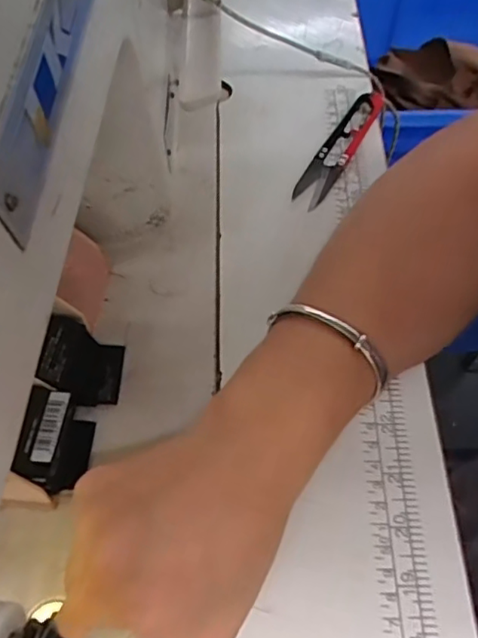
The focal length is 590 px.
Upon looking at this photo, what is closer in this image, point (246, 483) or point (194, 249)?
point (246, 483)

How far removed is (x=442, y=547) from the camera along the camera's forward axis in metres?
0.28

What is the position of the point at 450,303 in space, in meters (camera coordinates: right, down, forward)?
(0.107, -0.008, 0.302)

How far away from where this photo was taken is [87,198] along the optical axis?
0.33m

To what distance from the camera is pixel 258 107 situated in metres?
0.42

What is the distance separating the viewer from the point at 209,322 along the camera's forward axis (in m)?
0.34

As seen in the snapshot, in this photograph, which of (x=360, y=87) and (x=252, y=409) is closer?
(x=252, y=409)

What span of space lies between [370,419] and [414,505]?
0.152 feet

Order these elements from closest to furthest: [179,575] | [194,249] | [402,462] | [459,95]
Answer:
1. [179,575]
2. [402,462]
3. [194,249]
4. [459,95]

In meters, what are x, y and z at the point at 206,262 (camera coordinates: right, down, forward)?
(-0.020, -0.034, 0.358)

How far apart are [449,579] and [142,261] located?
0.772 ft

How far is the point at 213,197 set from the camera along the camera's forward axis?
0.39 meters

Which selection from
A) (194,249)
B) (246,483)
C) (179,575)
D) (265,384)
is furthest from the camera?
(194,249)

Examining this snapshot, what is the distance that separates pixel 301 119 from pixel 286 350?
224 millimetres

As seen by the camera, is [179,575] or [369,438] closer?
[179,575]

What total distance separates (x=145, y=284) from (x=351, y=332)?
0.450ft

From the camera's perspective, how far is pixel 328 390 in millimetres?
256

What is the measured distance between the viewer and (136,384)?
31.7 centimetres

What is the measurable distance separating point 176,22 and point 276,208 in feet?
0.47

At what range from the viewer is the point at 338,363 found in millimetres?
262

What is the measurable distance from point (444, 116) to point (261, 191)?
0.21 metres

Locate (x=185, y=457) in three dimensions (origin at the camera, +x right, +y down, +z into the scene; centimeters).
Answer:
(-2.2, 5.7, 24.2)

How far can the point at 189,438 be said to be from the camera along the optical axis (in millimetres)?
251
